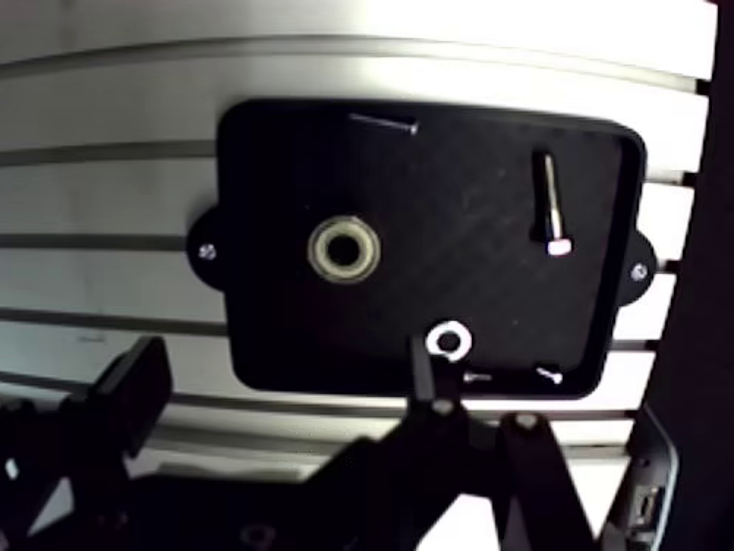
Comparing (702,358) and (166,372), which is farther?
(702,358)

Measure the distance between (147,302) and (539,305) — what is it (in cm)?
21.4

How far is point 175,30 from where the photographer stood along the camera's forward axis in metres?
0.240

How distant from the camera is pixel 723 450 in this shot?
1.480 m

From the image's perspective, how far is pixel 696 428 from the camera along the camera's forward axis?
1.445 meters

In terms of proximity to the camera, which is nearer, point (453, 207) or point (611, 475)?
point (453, 207)

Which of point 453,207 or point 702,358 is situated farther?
point 702,358

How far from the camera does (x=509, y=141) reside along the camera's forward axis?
0.831 ft

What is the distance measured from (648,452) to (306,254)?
0.254 metres

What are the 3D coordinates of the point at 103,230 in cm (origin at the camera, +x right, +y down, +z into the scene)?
(-14.4, -2.5, 28.2)

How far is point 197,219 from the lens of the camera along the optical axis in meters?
0.278

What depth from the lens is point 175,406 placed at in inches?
12.86

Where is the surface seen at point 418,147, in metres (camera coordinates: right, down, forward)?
(0.024, -0.060, 0.257)

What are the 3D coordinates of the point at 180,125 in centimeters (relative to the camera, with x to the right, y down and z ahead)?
(-9.2, -7.4, 25.9)

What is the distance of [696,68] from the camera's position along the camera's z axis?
23.4 centimetres

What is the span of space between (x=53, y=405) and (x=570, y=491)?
0.353 metres

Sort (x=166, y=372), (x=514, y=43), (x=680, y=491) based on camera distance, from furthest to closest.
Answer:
(x=680, y=491), (x=514, y=43), (x=166, y=372)

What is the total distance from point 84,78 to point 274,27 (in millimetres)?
104

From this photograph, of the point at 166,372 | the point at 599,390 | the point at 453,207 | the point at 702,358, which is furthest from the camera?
the point at 702,358

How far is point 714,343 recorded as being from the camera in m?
1.332

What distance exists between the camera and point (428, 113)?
0.247 metres

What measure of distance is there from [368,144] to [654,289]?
17.4 centimetres

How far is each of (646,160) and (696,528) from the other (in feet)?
6.552
